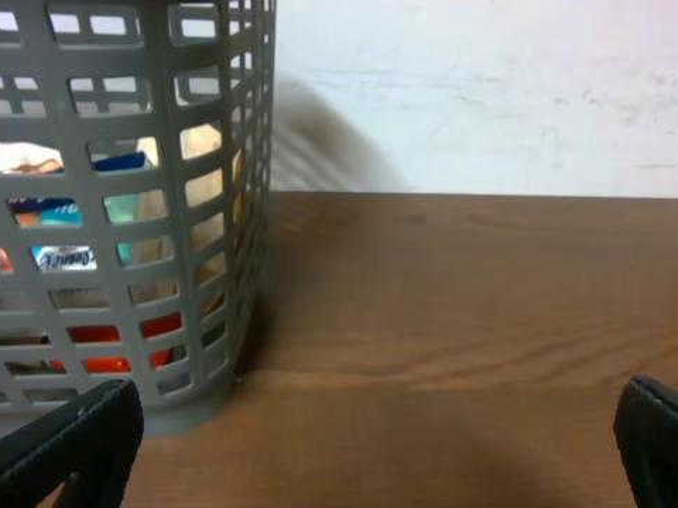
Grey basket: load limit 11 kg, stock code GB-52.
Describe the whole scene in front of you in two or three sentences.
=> A grey plastic basket with rows of rounded rectangular holes stands on the left of a brown wooden surface, with colourful items showing through its holes. Behind the surface is a white wall with some scuffs, and the basket casts a soft shadow on it. Two dark gripper fingers show at the lower left and right edges, and the wood between them is empty.
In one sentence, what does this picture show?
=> It shows a grey slatted basket holding assorted colourful items on a brown wooden surface against a white wall, seen between two dark gripper fingers.
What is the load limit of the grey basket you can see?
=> 11 kg
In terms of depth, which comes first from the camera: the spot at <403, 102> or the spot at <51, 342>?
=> The spot at <51, 342>
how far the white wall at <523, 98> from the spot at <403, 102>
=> 15.2 centimeters
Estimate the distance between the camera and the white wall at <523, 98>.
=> 55.6 centimeters
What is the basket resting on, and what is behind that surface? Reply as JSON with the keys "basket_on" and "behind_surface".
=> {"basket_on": "brown wooden surface", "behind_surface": "white wall"}
